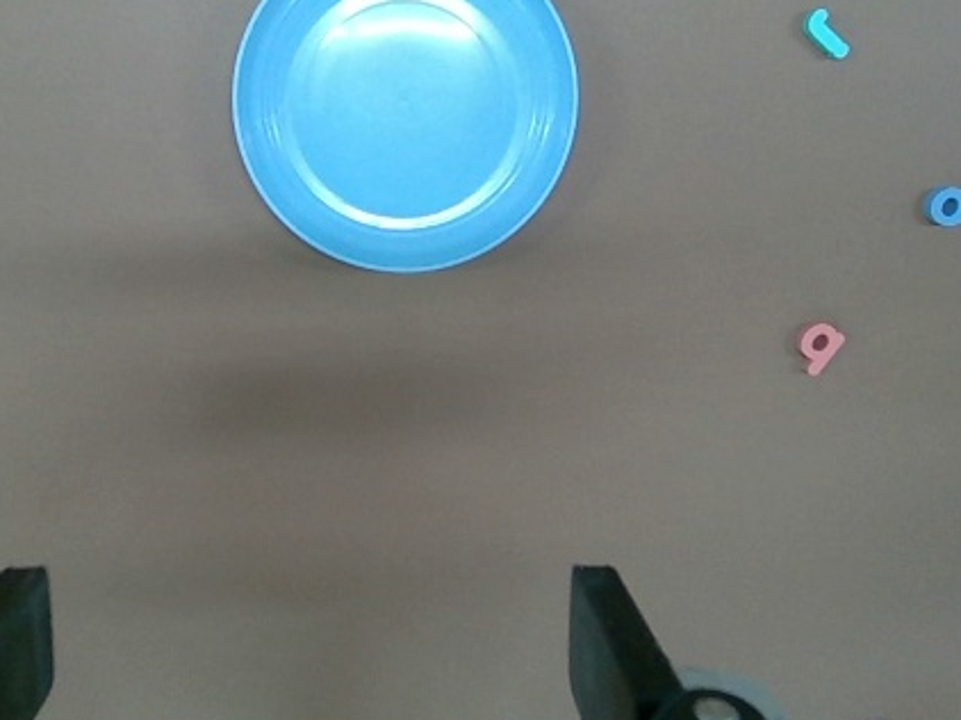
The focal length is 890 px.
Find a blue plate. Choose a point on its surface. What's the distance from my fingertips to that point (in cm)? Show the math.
Where the fingertips would meet: pixel (313, 585), depth: about 16.4 cm
Blue plate: pixel (404, 103), depth: about 52.5 cm
Forward = object depth - fingertip depth = 52.5 - 16.4 = 36.1 cm
Right of the fingertips: about 3.1 cm
Down from the fingertips: about -15.0 cm
Distance = sqrt(forward^2 + right^2 + down^2) = sqrt(36.1^2 + 3.1^2 + (-15.0)^2) = 39.2 cm
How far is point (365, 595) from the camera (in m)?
0.593
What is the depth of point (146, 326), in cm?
55.3
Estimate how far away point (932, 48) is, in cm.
53.4
